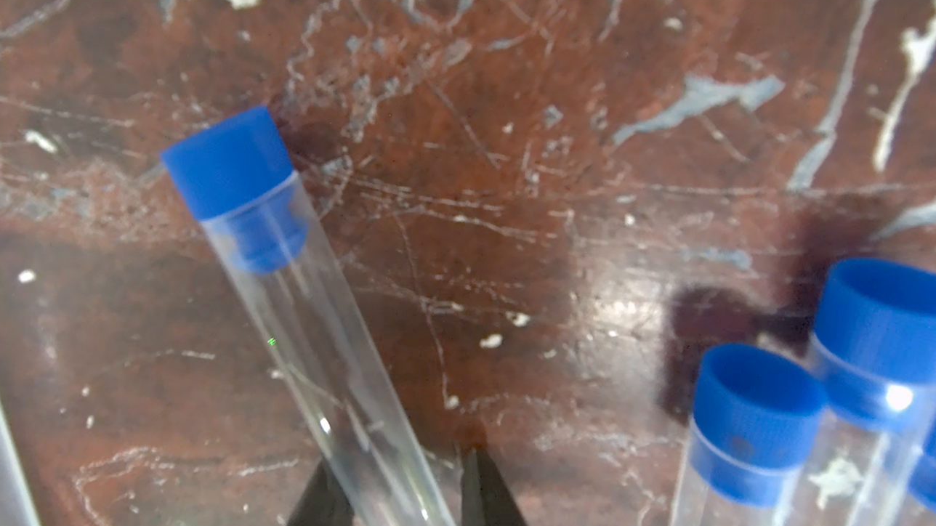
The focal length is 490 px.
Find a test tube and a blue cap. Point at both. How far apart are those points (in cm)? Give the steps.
Test tube: at (283, 258), depth ≈ 7.7 cm
Blue cap: at (758, 400), depth ≈ 7.0 cm
Difference across the image ≈ 7.2 cm
Depth difference = 7.7 - 7.0 = 0.7 cm
Total distance = sqrt(difference across the image^2 + depth difference^2) = sqrt(7.2^2 + 0.7^2) = 7.2 cm
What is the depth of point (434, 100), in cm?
7.1
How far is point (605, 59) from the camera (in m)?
0.067
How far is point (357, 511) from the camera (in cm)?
9.7
